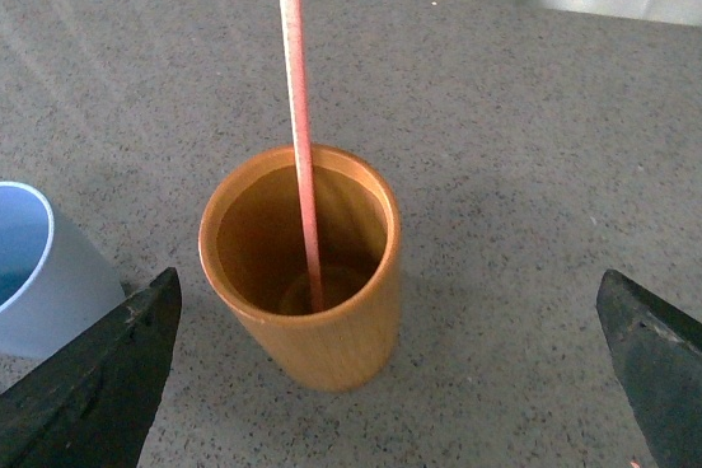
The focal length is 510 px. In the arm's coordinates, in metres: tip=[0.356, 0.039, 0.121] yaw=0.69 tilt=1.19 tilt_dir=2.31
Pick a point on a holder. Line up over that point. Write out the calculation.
Holder: at (313, 347)
Where the gripper would land: (400, 457)
Gap right in the image ≈ -0.031 m
Gap up in the image ≈ 0.025 m
Image right, in the arm's axes = (cos(yaw), sin(yaw)) = (cos(0.69), sin(0.69)) = (0.771, 0.637)
Image up, in the arm's axes = (-sin(yaw), cos(yaw)) = (-0.637, 0.771)
Move = gap right · image right + gap up · image up = -0.031 · (0.771, 0.637) + 0.025 · (-0.637, 0.771) = (-0.040, 0.000) m
New position = tip + move = (0.356, 0.039) + (-0.040, 0.000) = (0.316, 0.039) m
Distance to move = √((-0.040)² + 0.000²) = 0.040 m
Lined up before moving (within 0.02 m)? 0.040 ≥ 0.02, so no
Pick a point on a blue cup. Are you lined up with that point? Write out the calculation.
Blue cup: at (3, 277)
Where the gripper would land: (400, 457)
Gap right in the image ≈ -0.228 m
Gap up in the image ≈ 0.087 m
Image right, in the arm's axes = (cos(yaw), sin(yaw)) = (cos(0.69), sin(0.69)) = (0.771, 0.637)
Image up, in the arm's axes = (-sin(yaw), cos(yaw)) = (-0.637, 0.771)
Move = gap right · image right + gap up · image up = -0.228 · (0.771, 0.637) + 0.087 · (-0.637, 0.771) = (-0.231, -0.078) m
New position = tip + move = (0.356, 0.039) + (-0.231, -0.078) = (0.125, -0.039) m
Distance to move = √((-0.231)² + (-0.078)²) = 0.244 m
Lined up (within 0.02 m)? 0.244 ≥ 0.02, so no
